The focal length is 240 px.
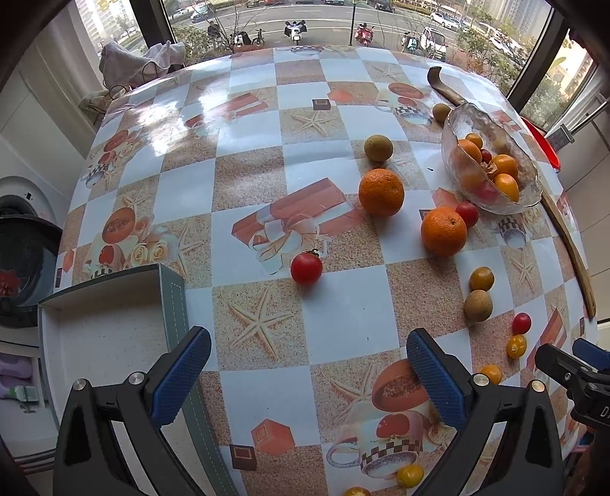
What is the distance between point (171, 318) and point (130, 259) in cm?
9.3

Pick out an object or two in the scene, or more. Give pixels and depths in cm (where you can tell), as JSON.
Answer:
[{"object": "oranges", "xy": [381, 192], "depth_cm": 15.6}, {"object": "glossy tablecloth", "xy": [171, 114], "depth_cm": 23.3}, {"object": "windows", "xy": [305, 23]}]

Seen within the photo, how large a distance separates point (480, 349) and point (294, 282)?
166 millimetres

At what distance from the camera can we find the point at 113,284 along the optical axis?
0.14 meters

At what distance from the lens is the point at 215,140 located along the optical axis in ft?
0.69

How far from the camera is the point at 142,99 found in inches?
9.79

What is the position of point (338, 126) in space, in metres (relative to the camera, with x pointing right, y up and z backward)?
(0.032, 0.138, -0.213)

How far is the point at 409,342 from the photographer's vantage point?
0.10m

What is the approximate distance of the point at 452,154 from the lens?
0.533 ft

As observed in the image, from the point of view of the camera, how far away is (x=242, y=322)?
15.9 centimetres

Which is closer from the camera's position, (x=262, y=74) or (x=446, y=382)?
(x=446, y=382)

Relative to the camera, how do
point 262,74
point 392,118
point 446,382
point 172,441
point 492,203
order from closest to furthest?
point 446,382 → point 172,441 → point 492,203 → point 392,118 → point 262,74

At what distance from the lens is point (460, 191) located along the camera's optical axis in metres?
0.19

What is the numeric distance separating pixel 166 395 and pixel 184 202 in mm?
172

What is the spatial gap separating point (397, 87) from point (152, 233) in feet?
1.14

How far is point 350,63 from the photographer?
0.25 meters

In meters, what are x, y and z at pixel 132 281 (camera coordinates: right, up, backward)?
(-0.138, -0.016, -0.148)

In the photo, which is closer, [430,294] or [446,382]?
[446,382]
